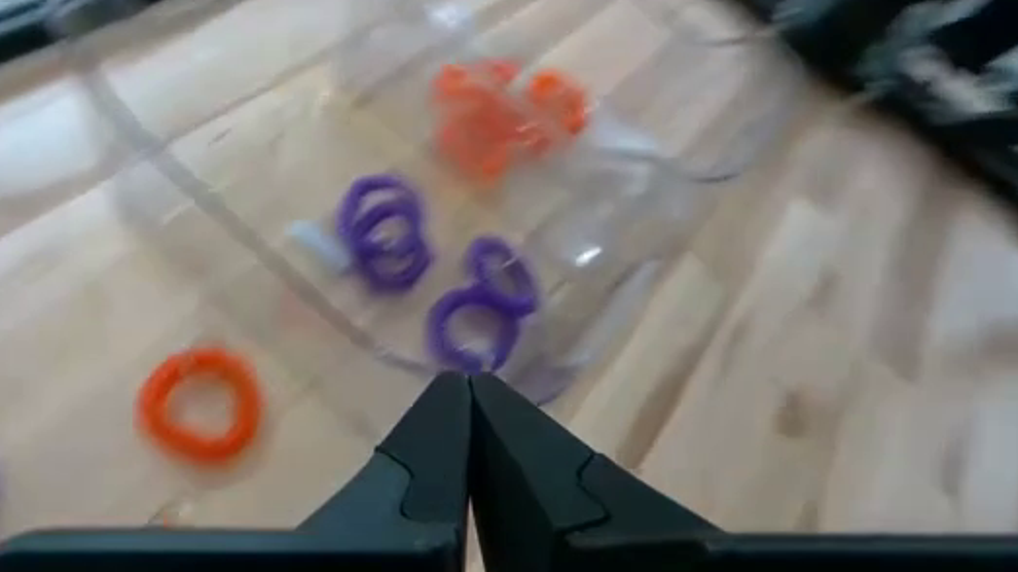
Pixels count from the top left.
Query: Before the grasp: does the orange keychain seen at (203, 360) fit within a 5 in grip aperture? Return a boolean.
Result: True
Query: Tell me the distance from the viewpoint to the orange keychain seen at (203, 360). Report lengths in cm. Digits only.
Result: 30.7
